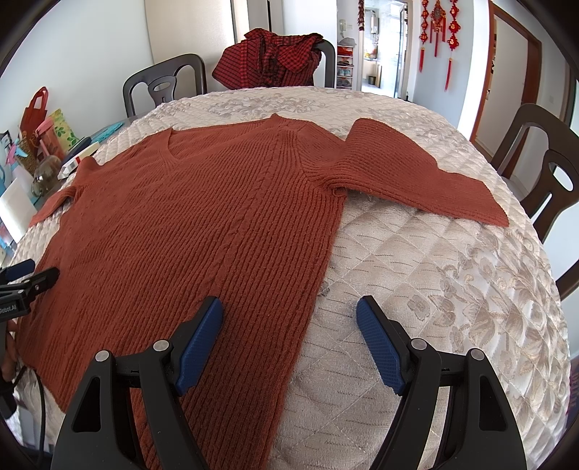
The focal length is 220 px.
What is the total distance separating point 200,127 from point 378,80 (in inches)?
197.09

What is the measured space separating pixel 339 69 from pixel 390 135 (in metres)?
3.17

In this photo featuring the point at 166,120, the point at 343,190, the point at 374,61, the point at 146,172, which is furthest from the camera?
the point at 374,61

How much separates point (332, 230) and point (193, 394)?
12.9cm

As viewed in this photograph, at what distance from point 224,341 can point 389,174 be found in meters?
0.17

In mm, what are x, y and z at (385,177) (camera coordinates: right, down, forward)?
(81, -55, 168)

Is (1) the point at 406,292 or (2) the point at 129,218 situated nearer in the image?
(1) the point at 406,292

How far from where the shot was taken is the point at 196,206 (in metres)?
0.17

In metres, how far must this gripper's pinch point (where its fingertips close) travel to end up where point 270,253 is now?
0.03

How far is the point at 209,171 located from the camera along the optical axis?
20.4 centimetres

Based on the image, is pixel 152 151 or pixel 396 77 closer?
pixel 152 151

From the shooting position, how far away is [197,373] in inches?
2.83

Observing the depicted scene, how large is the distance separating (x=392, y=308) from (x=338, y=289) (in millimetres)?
35

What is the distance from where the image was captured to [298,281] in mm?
123

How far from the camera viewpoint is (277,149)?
0.22 metres

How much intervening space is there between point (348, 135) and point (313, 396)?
0.20 metres

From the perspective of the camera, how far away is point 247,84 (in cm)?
68.5

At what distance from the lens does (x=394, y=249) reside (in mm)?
144

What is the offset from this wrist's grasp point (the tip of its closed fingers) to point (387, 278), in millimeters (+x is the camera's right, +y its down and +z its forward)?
(62, -14, 0)

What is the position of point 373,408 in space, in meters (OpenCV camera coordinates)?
(0.042, 0.081, 0.081)

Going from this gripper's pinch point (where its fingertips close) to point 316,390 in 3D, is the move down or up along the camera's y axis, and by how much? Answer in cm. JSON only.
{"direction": "down", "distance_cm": 3.5}

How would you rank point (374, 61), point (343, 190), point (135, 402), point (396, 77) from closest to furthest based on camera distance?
point (135, 402) < point (343, 190) < point (396, 77) < point (374, 61)

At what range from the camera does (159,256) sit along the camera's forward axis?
0.452ft

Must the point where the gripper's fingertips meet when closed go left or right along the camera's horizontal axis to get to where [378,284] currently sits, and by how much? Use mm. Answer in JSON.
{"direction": "right", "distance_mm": 55}

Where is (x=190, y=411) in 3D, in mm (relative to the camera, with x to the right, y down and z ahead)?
(-48, 82, 79)

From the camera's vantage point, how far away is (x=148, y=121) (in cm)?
43.8

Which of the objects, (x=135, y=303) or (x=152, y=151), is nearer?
(x=135, y=303)
